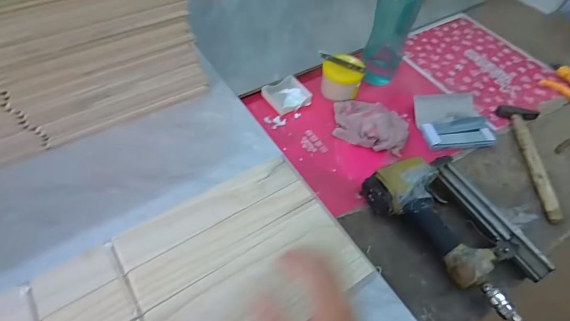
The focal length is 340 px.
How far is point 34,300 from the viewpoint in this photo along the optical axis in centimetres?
40.8

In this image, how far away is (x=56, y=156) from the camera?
53.5 centimetres

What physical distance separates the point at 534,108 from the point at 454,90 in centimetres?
16.3

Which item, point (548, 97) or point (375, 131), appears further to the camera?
point (548, 97)

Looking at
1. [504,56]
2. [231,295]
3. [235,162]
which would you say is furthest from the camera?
[504,56]

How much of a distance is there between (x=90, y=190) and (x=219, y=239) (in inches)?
8.27

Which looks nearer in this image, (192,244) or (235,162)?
(192,244)

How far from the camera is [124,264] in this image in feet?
1.443

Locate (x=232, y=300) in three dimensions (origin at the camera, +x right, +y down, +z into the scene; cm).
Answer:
(-6.5, 17.4, 42.3)

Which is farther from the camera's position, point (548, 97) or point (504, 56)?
point (504, 56)

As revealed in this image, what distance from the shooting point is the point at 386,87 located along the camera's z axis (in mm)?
719

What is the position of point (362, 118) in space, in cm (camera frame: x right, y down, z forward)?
(14.4, -7.8, 63.2)

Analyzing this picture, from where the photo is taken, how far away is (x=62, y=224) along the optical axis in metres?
0.467

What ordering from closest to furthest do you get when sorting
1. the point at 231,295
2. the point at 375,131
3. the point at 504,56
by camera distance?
the point at 231,295 < the point at 375,131 < the point at 504,56

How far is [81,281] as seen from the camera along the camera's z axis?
0.424 metres

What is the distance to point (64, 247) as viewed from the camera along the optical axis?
0.447 m

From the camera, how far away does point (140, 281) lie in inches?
16.95

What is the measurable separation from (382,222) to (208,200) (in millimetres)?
262

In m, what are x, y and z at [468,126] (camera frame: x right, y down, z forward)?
(0.344, -0.063, 0.640)

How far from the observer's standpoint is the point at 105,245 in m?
0.452

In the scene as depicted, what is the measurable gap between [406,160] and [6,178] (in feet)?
1.980

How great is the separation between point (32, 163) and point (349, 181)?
49.8 cm

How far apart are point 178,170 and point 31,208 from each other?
0.203m
